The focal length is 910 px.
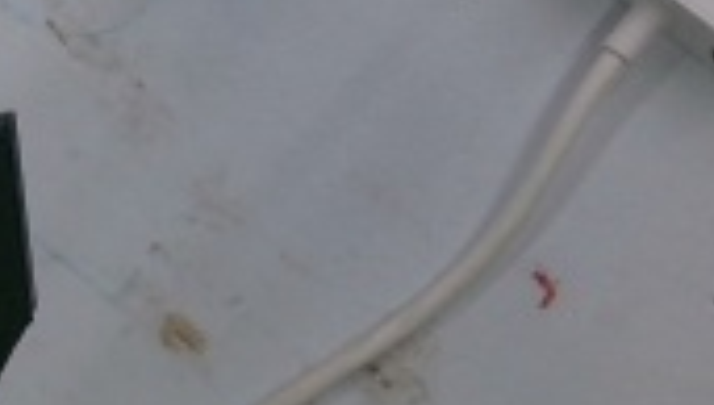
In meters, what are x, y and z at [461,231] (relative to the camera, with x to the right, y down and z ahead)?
(0.031, 0.009, 0.280)

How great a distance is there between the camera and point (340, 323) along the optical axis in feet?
0.927

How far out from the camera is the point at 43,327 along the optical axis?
0.287 metres

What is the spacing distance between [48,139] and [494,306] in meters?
0.150

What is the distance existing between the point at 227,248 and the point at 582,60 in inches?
4.84

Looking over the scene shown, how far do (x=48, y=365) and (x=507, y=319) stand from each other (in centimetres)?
14.5

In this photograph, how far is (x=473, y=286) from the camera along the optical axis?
0.280 m

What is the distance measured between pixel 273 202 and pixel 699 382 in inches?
5.42

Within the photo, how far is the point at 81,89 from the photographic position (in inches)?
11.21

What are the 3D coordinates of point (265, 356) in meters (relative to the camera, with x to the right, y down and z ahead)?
(-0.029, 0.048, 0.284)

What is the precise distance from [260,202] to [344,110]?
0.039m

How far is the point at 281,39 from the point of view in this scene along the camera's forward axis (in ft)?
0.923

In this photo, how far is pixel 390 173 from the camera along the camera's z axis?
280 millimetres

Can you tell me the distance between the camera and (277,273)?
11.15 inches

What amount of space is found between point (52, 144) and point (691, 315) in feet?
0.668

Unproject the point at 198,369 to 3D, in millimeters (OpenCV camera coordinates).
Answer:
(-50, 52, 285)

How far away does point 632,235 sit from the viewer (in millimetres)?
277

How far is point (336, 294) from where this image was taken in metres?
0.282
